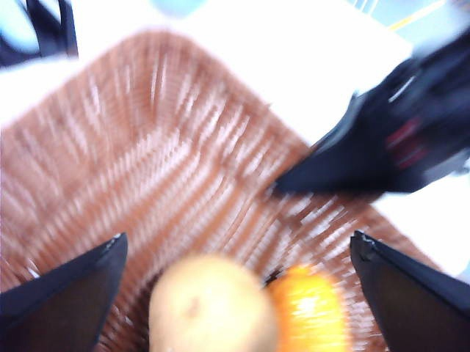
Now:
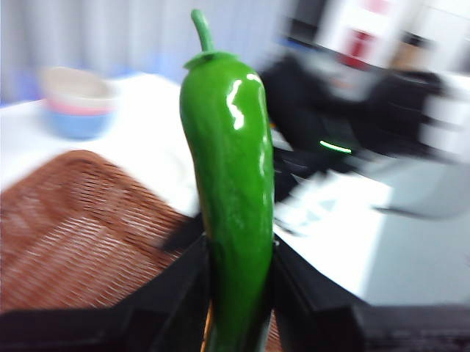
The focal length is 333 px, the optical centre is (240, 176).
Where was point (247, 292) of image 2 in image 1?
moved
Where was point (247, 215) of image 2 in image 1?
moved
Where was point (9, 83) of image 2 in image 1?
out of view
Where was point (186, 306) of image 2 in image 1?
on the gripper
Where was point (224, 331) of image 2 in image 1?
moved
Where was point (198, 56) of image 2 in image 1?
out of view
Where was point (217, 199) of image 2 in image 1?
moved
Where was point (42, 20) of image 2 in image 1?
out of view
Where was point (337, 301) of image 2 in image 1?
on the gripper
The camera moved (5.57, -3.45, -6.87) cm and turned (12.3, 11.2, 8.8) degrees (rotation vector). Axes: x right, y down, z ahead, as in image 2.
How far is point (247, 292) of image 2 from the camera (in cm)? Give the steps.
Same point in image 1: it moved, so can't triangulate
Estimated depth ≈ 10.8 cm
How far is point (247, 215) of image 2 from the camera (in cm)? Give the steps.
Same point in image 1: it moved, so can't triangulate
Estimated depth ≈ 10.3 cm
